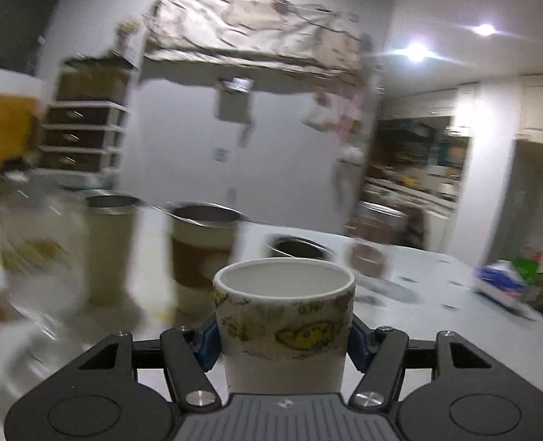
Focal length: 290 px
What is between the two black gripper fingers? A white cup with a patterned band
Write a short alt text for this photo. A black two-fingered gripper around a white patterned cup, with other cups and containers blurred behind it.
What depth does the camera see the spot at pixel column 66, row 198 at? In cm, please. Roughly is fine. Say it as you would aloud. eighteen centimetres
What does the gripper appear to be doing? It appears to be grasping or lining up to grasp a cup on a white surface.
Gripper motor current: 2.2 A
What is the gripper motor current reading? 2.2 A
